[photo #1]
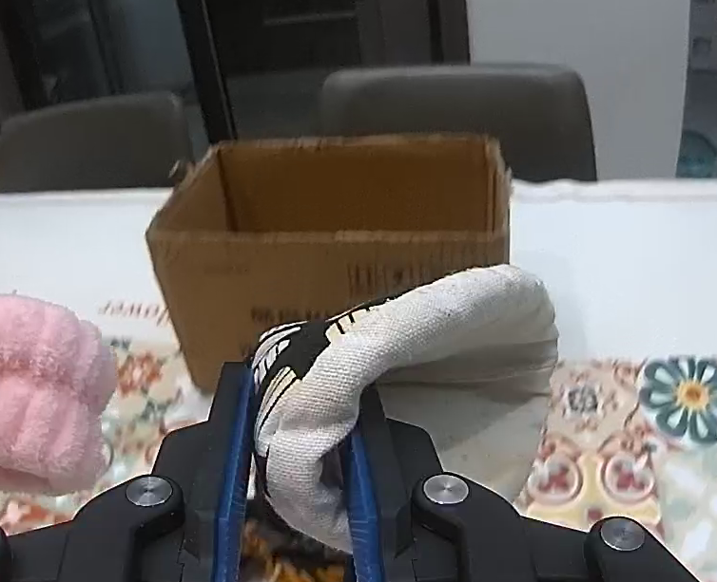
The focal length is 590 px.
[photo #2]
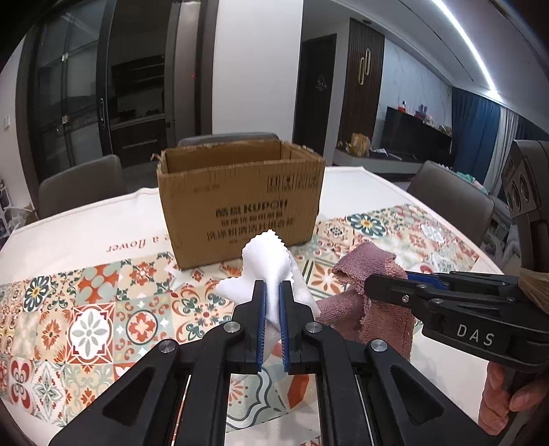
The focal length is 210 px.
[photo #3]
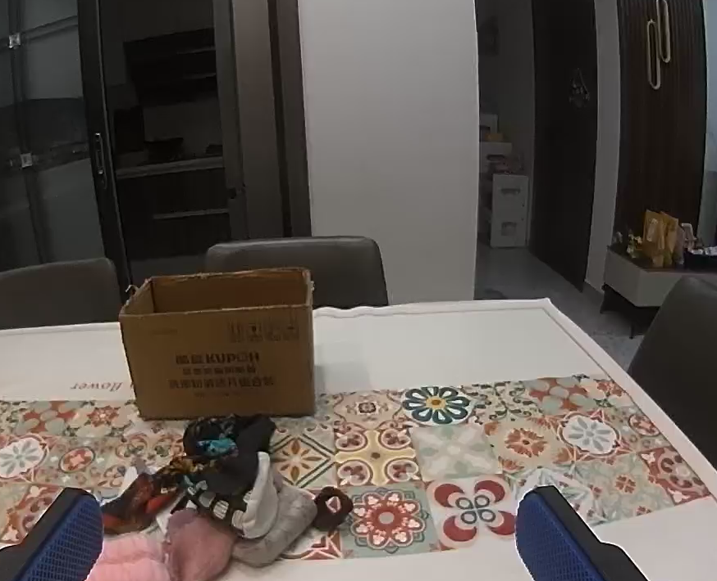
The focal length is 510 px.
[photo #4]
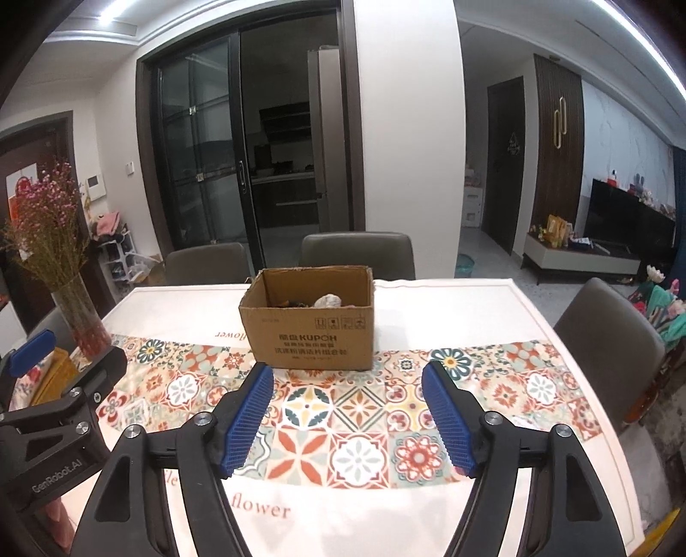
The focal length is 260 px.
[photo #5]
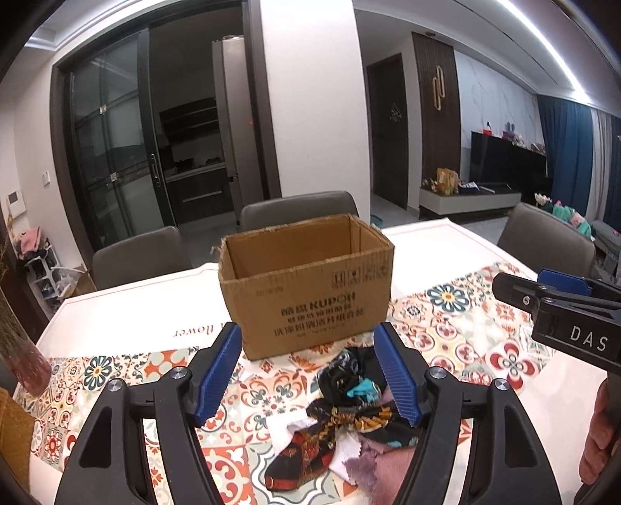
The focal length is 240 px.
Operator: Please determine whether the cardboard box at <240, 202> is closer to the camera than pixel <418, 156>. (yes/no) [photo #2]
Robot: Yes
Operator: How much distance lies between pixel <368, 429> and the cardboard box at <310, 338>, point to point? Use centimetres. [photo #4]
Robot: 18.2 centimeters
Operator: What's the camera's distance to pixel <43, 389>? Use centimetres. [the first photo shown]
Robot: 14.8 centimeters
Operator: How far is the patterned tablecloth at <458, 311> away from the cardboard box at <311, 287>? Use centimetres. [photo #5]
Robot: 29.7 centimeters
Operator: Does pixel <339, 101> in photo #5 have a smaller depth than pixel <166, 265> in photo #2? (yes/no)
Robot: No
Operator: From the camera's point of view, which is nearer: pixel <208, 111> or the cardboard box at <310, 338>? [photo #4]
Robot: The cardboard box at <310, 338>
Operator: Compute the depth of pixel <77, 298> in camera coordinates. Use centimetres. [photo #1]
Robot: 57.4 centimeters
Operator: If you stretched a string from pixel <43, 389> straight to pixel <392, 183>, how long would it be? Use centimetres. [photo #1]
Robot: 35.9 centimeters
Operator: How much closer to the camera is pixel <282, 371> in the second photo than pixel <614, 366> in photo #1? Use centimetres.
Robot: 23.7 centimeters
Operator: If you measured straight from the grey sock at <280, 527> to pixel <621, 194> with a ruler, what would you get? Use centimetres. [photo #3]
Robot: 275.8 centimeters
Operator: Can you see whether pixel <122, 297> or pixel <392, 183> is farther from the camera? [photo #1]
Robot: Pixel <122, 297>
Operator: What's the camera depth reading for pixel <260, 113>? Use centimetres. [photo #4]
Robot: 281.8 centimeters
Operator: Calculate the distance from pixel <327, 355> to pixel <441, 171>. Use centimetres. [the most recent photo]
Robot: 258.2 centimeters
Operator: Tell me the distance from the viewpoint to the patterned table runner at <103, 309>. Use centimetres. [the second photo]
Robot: 21.9 centimeters
